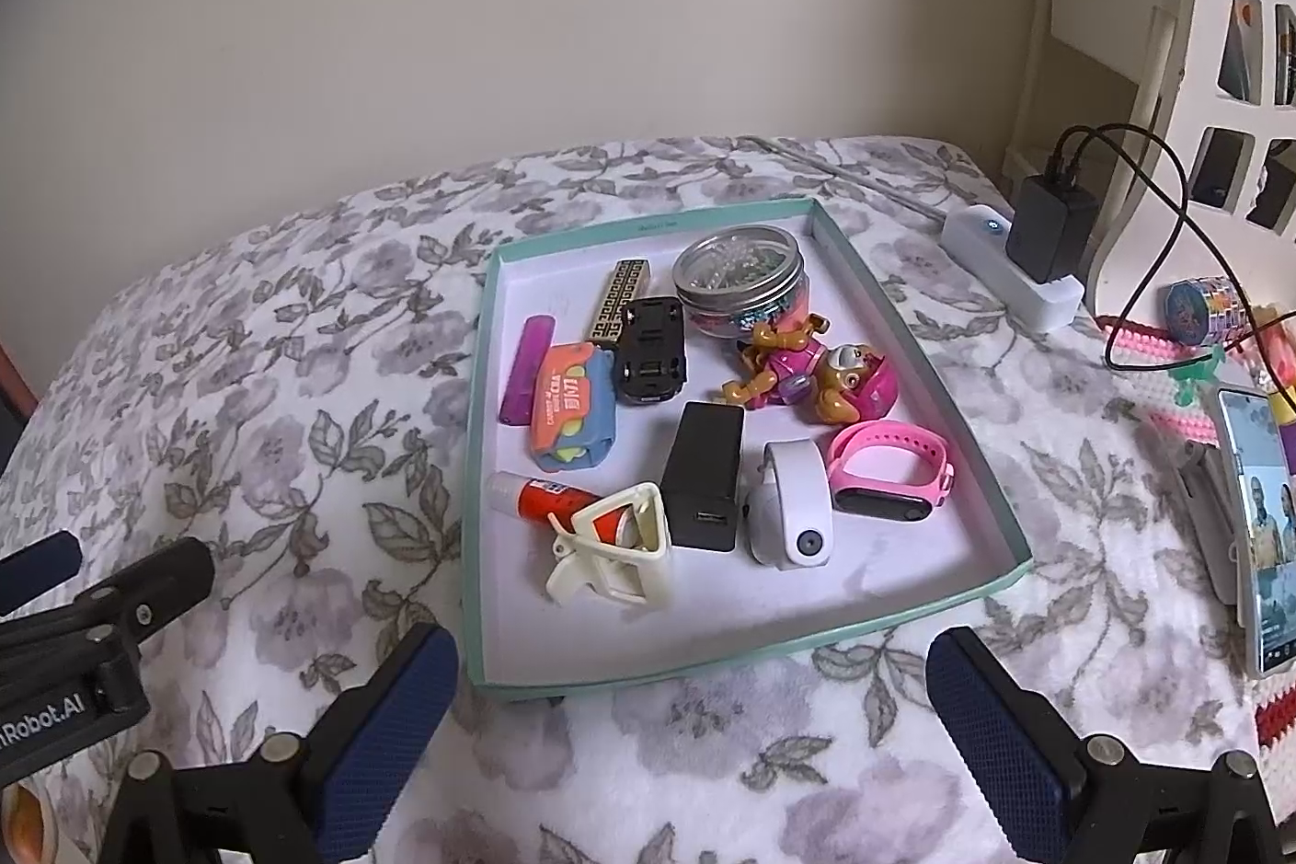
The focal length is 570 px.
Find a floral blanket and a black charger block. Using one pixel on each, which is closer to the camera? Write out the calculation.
Floral blanket: pixel (678, 780), depth ≈ 18.9 cm
Black charger block: pixel (703, 490), depth ≈ 21.4 cm
Compare the depths: 18.9 < 21.4
Answer: floral blanket
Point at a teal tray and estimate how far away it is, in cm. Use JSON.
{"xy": [926, 403], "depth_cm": 27.3}
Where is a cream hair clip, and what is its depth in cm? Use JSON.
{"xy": [618, 550], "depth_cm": 19.1}
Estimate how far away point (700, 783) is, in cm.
18.8
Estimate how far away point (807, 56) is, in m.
0.453
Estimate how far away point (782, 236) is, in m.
0.285
